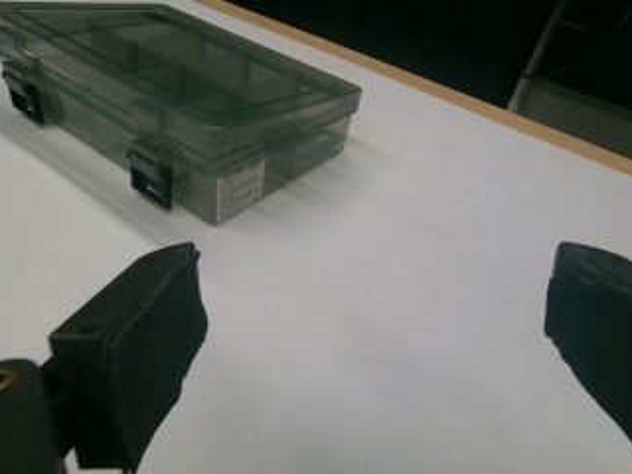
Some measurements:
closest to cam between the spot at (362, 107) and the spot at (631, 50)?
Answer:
spot at (362, 107)
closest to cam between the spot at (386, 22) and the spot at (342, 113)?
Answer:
spot at (342, 113)
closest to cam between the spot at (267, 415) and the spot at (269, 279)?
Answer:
spot at (267, 415)
